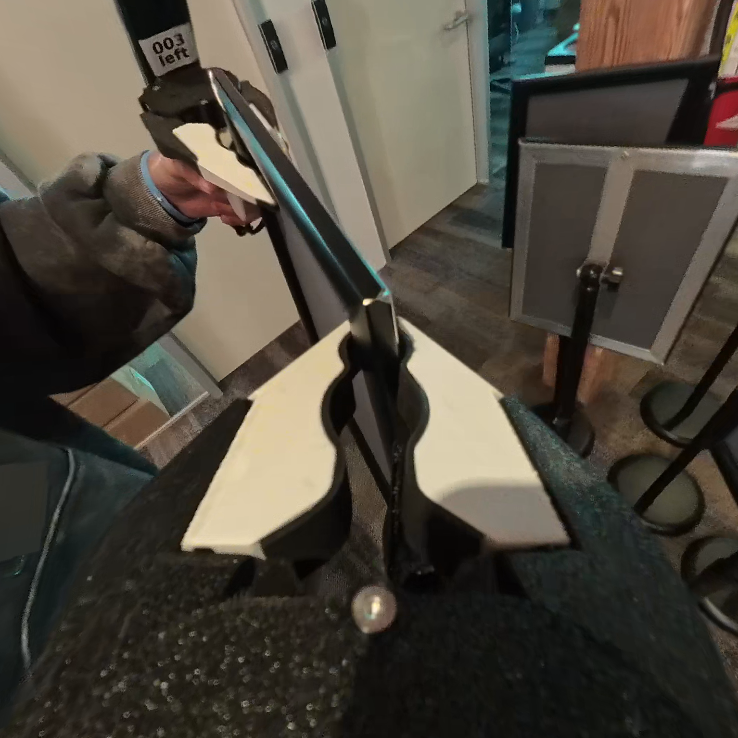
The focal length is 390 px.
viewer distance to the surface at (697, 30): 61.1 centimeters.
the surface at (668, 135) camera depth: 54.5 centimeters.
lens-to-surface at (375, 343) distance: 11.2 centimeters.
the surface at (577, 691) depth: 4.4 centimeters.
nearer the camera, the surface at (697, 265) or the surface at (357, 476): The surface at (697, 265).
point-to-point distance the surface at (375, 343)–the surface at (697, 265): 52.6 centimeters.
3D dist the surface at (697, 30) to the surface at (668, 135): 25.1 centimeters.
